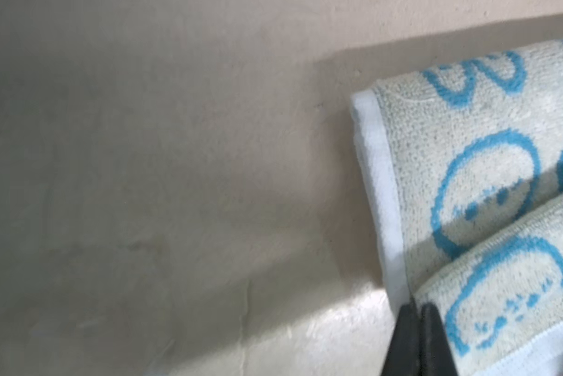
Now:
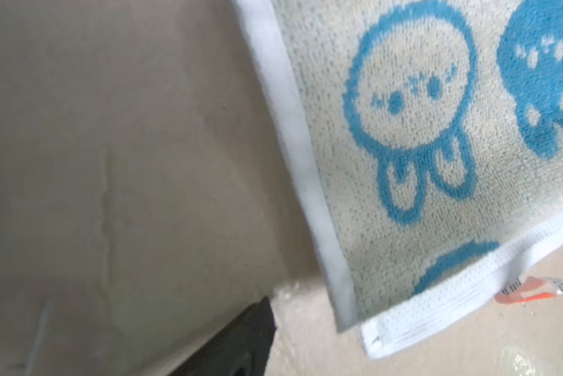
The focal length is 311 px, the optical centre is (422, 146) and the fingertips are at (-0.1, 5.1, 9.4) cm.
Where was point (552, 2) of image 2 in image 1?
out of view
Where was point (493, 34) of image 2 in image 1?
[555, 151]
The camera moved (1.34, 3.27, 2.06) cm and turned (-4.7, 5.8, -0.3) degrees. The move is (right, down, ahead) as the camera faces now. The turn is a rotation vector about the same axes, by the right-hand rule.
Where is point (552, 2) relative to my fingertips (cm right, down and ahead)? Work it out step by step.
Match in image 1: out of view, so can't triangulate
Depth ≈ 11.2 cm
Right of the camera ≈ 4.7 cm
Down from the camera ≈ -4.9 cm
Offset = (right, down, depth) − fingertips = (4.7, -4.9, 11.2) − (-0.1, 5.1, 9.4) = (4.8, -10.0, 1.8) cm
Would closing now pinch that exact spot? no
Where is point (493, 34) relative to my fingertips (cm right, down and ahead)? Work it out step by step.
Match in image 1: (555, 151)
Lens distortion: small, but non-square pixels can throw off triangulation
Depth ≈ 10.4 cm
Right of the camera ≈ 2.4 cm
Down from the camera ≈ -3.5 cm
Offset = (right, down, depth) − fingertips = (2.4, -3.5, 10.4) − (-0.1, 5.1, 9.4) = (2.5, -8.6, 1.0) cm
Would closing now pinch that exact spot? no
